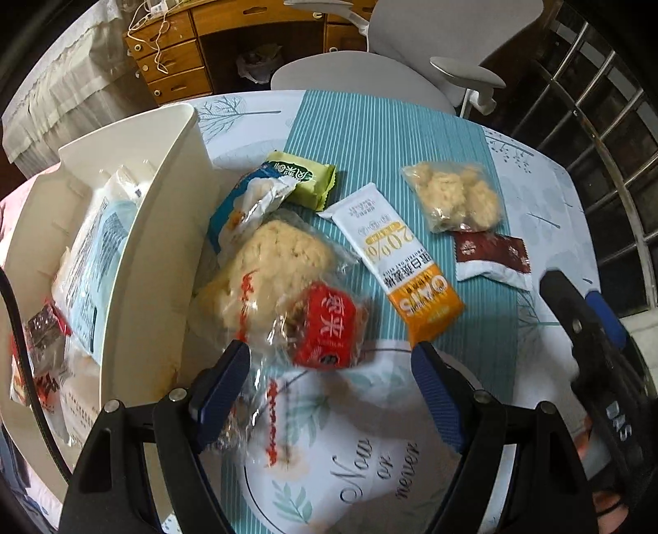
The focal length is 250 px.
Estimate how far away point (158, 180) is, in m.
0.10
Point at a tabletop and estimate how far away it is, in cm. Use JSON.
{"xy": [531, 193], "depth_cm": 22.0}
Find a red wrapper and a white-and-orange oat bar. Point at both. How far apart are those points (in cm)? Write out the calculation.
Red wrapper: at (325, 329), depth ≈ 12.9 cm
White-and-orange oat bar: at (395, 263), depth ≈ 16.8 cm
Gap across the image ≈ 5.9 cm
Depth gap = 16.8 − 12.9 = 3.9 cm
Total distance = √(gap across the image² + depth gap²) = √(5.9² + 3.9²) = 7.1 cm
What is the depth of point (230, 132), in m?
0.23
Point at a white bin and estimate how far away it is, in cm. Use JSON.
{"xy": [165, 230], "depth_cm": 12.2}
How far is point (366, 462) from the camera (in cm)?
14.6
